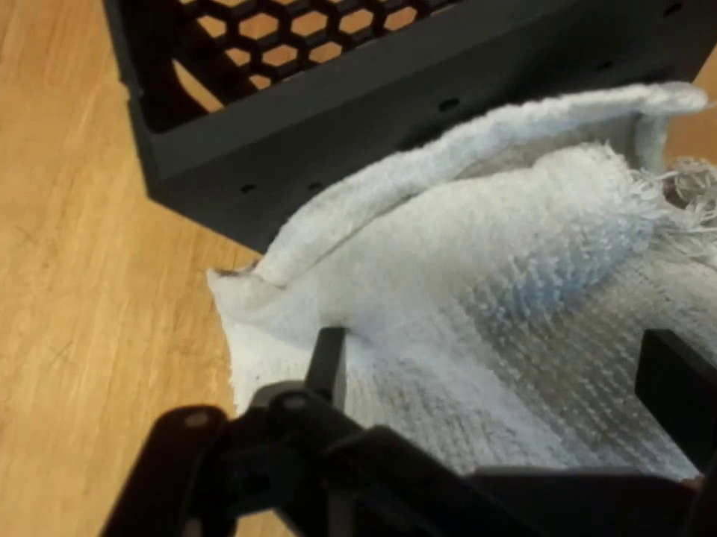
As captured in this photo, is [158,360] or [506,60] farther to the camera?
[158,360]

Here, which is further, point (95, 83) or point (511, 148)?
point (95, 83)

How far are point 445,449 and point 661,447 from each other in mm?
60

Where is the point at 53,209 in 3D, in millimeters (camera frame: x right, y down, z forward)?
(-159, -31, 297)

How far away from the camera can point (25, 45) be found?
324mm

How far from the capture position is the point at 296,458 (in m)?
0.11

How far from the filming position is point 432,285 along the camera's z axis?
0.495 ft

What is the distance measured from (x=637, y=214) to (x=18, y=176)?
1.010ft

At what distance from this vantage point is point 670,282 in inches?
6.05

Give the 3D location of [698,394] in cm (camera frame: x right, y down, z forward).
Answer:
(8.0, 3.0, 12.5)

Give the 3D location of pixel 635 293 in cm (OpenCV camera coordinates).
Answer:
(8.0, 0.7, 15.3)

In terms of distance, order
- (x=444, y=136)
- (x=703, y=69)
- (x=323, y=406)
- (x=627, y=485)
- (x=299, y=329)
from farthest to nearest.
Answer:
(x=703, y=69) > (x=299, y=329) > (x=444, y=136) > (x=323, y=406) > (x=627, y=485)

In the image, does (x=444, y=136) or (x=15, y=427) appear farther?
(x=15, y=427)

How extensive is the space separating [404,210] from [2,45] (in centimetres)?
30.1

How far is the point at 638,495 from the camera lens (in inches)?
3.46

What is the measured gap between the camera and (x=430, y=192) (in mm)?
153

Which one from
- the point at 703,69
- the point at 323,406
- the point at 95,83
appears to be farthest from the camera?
the point at 95,83

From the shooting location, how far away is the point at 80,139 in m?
0.30

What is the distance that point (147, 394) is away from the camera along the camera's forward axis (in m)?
0.26

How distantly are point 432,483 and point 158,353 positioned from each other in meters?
0.21

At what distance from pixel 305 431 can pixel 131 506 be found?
0.03 meters

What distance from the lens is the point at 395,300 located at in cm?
15.5

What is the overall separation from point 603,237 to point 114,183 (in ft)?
0.79
